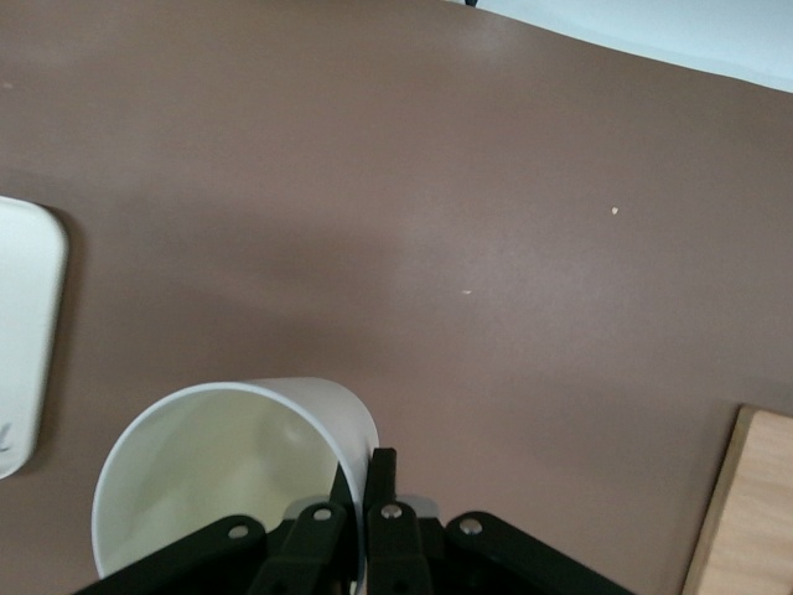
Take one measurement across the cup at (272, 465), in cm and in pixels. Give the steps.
Real span ≈ 8.2 cm
Opposite edges: (96, 487), (371, 453)
Span in the image = √((371 − 96)² + (487 − 453)²) = 277 px
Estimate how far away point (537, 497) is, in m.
0.38
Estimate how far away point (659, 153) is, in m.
0.36
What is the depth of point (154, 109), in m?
0.36
